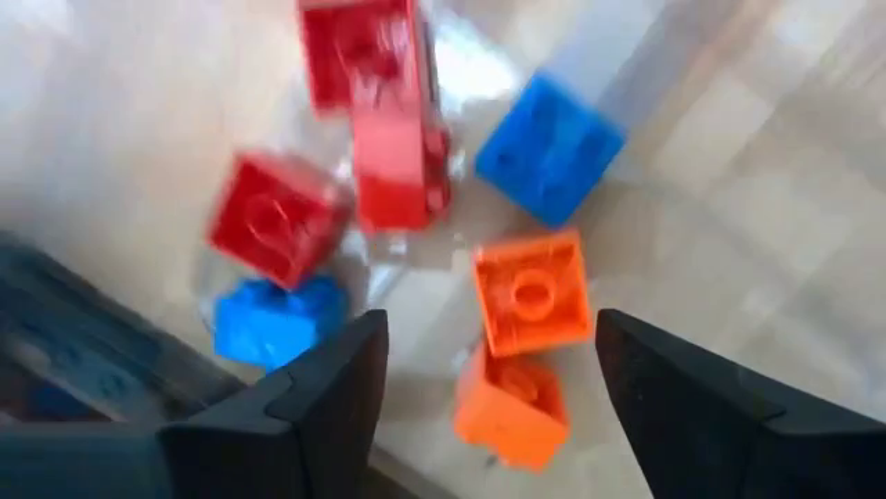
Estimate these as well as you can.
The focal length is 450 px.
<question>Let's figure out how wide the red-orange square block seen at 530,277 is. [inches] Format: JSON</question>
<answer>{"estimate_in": 1.2}</answer>
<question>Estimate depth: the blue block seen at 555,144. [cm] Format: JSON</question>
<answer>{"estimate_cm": 12.3}</answer>
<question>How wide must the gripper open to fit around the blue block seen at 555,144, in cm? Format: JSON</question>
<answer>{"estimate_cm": 3.1}</answer>
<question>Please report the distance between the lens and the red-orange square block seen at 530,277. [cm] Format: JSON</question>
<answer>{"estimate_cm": 13.2}</answer>
